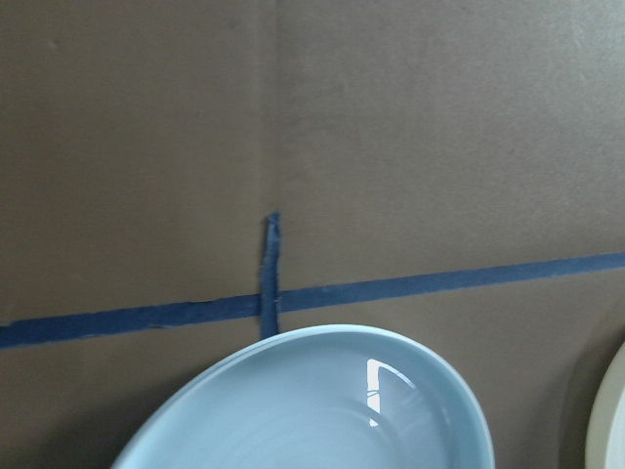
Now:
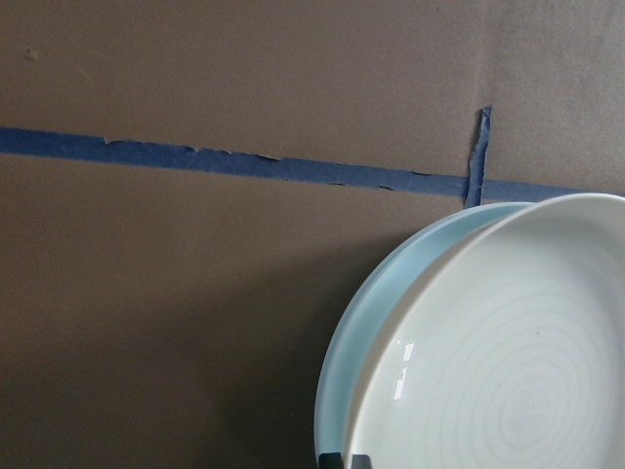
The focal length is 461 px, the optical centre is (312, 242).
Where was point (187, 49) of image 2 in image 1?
out of view
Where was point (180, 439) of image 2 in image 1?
out of view
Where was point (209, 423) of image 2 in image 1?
out of view
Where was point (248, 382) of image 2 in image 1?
out of view
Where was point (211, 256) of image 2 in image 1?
out of view
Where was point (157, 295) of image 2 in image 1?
out of view
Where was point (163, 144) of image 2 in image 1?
out of view
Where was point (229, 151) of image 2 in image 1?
out of view
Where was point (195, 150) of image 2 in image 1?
out of view
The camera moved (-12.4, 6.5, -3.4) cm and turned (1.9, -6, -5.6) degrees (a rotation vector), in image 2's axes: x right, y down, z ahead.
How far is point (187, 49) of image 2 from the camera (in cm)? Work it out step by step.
Same point in image 1: out of view, so can't triangulate
Depth by eye ≈ 18.7 cm
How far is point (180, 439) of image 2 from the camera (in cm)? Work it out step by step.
Same point in image 1: out of view, so can't triangulate
Depth by eye ≈ 19.8 cm
